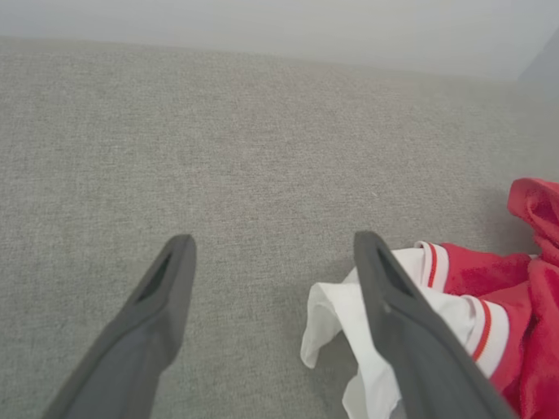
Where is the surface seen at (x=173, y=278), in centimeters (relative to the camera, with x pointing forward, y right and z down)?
(9.1, -2.3, 1.5)

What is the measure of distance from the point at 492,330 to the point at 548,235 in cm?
9.8

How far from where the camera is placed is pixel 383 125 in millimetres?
342

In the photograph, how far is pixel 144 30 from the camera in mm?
492

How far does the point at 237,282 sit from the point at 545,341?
156mm

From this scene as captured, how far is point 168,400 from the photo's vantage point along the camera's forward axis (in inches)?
7.70

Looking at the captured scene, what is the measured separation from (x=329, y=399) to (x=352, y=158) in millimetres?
170

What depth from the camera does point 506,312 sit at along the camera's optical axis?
19.0cm

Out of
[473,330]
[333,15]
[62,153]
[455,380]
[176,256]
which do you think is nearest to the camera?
[455,380]

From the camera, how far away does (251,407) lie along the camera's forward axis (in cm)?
20.2

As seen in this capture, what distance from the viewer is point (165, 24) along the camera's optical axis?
49.3 centimetres

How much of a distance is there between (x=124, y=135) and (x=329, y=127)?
0.16 meters

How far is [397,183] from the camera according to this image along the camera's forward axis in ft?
0.99

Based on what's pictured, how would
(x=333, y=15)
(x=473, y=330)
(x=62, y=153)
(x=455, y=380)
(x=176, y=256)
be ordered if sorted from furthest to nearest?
(x=333, y=15), (x=62, y=153), (x=473, y=330), (x=176, y=256), (x=455, y=380)

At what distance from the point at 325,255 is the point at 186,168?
0.11 m

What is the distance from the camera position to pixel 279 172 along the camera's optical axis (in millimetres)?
283

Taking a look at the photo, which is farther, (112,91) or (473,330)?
(112,91)

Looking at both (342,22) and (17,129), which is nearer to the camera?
(17,129)

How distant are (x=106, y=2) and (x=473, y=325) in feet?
1.62

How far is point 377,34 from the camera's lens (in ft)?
1.90

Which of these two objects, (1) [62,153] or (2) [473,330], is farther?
(1) [62,153]

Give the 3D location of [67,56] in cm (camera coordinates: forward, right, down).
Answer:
(31.9, -17.5, -12.6)

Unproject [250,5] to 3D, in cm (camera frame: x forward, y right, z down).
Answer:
(49.5, -3.8, -26.3)
